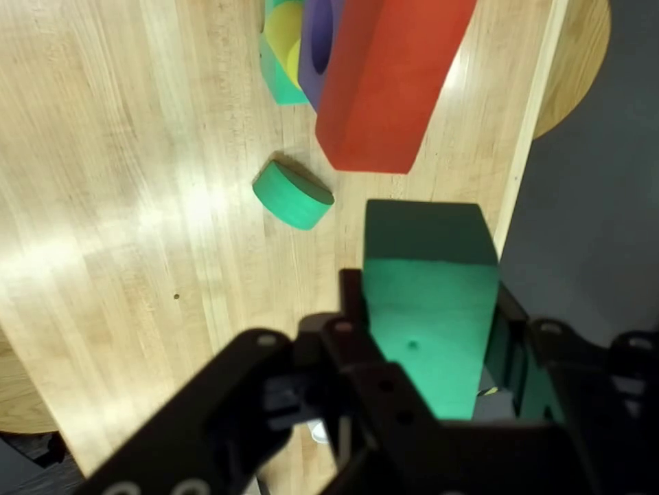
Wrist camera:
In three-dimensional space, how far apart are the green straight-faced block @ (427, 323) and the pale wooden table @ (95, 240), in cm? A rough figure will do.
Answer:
~44 centimetres
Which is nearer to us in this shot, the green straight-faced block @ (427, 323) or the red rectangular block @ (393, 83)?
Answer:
The green straight-faced block, it seems.
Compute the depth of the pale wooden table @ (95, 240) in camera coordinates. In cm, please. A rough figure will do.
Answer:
It's 50 centimetres away.
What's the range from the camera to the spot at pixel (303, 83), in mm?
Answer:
Its depth is about 284 millimetres.
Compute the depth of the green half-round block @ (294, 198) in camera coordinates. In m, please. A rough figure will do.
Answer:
About 0.48 metres from the camera.
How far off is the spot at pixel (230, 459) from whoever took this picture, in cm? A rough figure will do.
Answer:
I'd estimate 10 centimetres.
